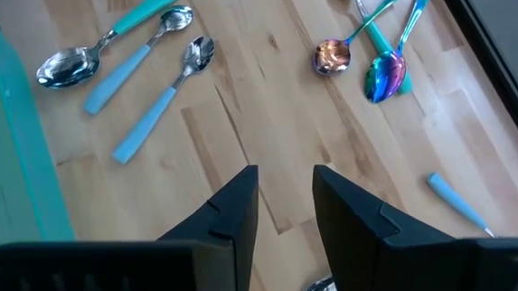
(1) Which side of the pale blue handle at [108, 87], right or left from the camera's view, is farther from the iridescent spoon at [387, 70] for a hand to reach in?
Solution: left
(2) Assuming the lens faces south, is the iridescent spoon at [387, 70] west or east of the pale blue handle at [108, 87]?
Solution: west
